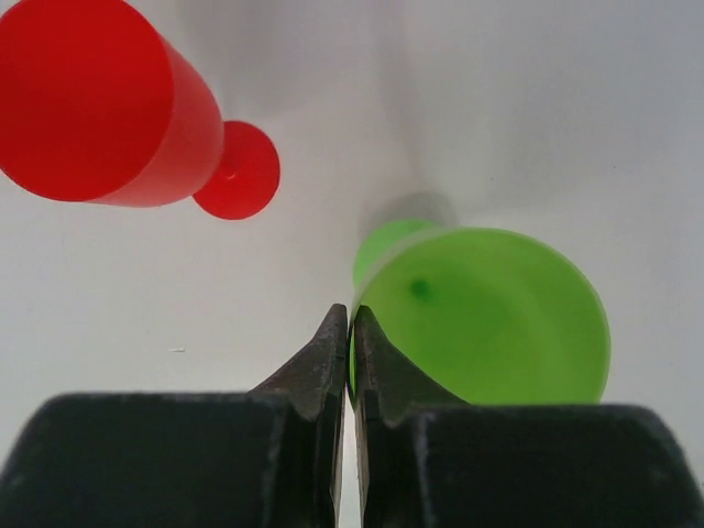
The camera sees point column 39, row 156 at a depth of 16.9 cm.
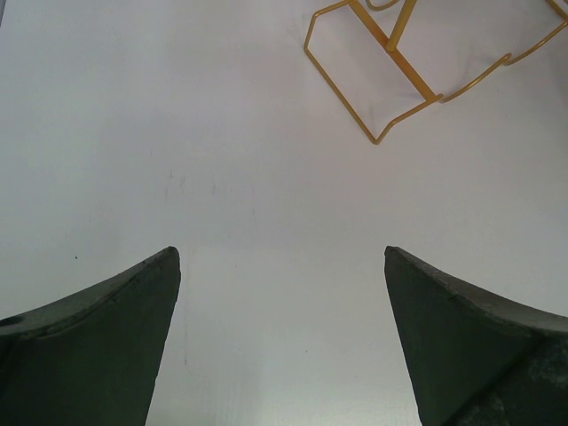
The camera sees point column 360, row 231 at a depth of 35.7 cm.
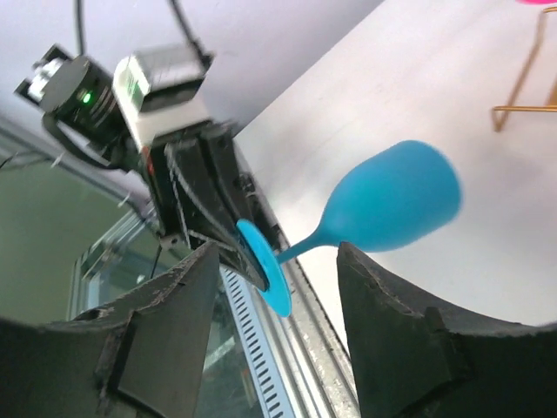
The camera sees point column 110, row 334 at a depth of 5.5 cm.
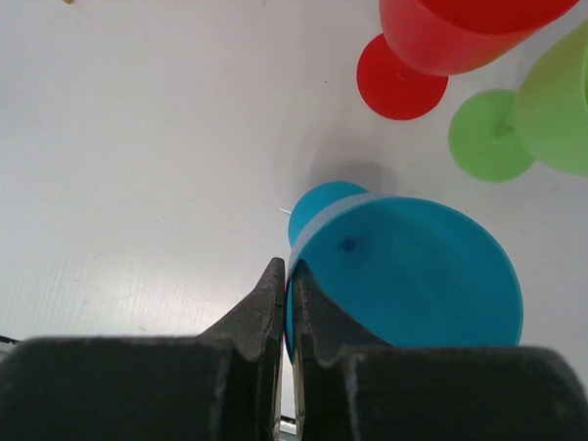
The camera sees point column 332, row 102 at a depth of 32.2 cm.
